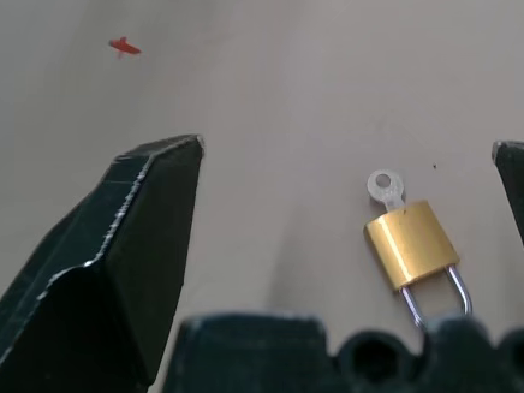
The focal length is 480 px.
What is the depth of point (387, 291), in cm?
15.2
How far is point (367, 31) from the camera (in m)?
0.215
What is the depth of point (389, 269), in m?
0.150
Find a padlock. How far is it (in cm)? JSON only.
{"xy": [414, 249], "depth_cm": 15.1}
